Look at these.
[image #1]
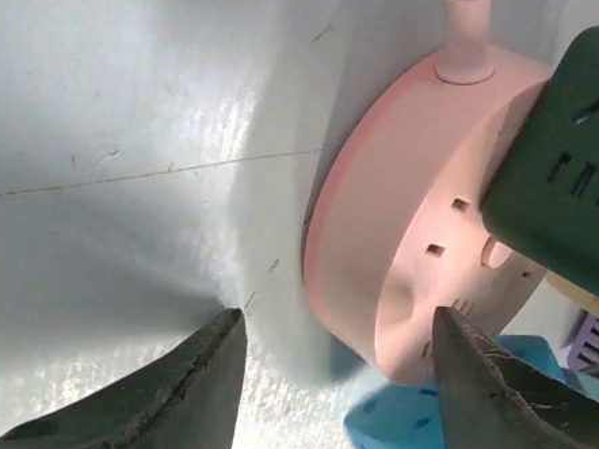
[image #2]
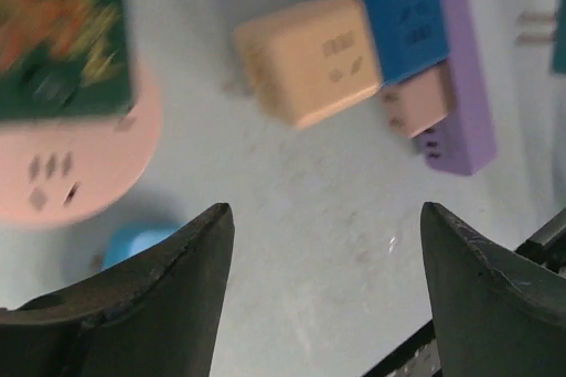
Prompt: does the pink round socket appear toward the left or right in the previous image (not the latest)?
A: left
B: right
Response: B: right

